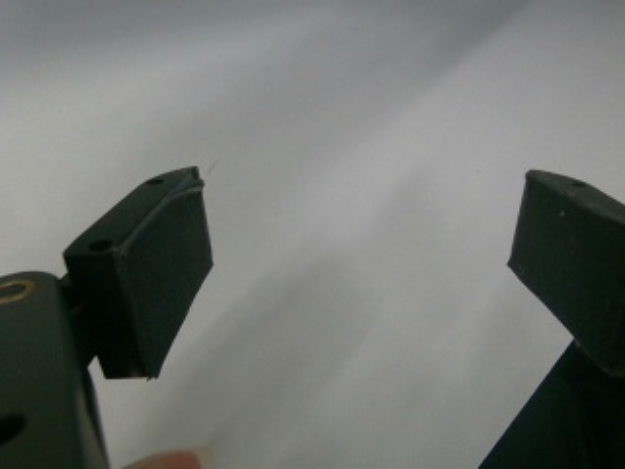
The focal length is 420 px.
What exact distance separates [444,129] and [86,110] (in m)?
0.130

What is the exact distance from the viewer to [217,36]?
0.171 m

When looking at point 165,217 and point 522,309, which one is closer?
point 165,217

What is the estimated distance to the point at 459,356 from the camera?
0.415 ft

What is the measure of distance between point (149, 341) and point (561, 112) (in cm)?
17.2

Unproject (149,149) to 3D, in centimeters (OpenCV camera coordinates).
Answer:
(-5.6, -2.9, 14.8)

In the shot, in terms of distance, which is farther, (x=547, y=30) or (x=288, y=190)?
(x=547, y=30)

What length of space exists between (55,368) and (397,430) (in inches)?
3.62

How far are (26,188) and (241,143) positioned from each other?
69 millimetres

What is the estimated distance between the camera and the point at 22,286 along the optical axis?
0.072 meters

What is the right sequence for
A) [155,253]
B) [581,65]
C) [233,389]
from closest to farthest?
1. [155,253]
2. [233,389]
3. [581,65]

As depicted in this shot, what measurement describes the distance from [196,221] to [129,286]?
28 mm

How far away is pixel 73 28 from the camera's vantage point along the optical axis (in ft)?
0.552

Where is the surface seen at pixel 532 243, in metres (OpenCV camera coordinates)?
(0.051, 0.002, 0.095)

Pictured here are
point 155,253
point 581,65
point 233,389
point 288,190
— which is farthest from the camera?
point 581,65

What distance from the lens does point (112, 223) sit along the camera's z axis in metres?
0.078

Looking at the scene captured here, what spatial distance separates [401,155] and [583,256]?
8.3 centimetres

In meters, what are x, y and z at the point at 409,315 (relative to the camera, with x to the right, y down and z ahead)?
(0.030, 0.025, 0.130)

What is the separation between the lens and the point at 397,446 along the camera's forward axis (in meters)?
0.116

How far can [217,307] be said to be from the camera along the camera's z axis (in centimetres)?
12.7

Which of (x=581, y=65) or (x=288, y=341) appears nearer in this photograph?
(x=288, y=341)

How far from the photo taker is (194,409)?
11.6 cm

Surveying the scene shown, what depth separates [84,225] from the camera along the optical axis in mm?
135
